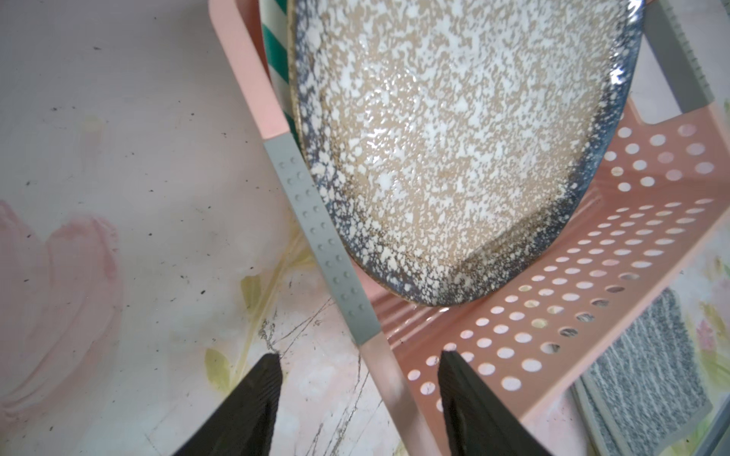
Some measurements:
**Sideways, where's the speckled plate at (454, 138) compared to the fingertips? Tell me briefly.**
6 cm to the right or so.

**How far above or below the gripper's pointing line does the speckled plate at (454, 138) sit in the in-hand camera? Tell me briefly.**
It's 6 cm up.

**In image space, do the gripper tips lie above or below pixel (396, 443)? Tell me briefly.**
In the image, the gripper tips are above pixel (396, 443).

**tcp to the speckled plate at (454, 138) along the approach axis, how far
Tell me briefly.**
Still 10 cm.

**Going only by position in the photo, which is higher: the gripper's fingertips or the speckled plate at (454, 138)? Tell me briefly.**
In the photo, the speckled plate at (454, 138) appears higher than the gripper's fingertips.

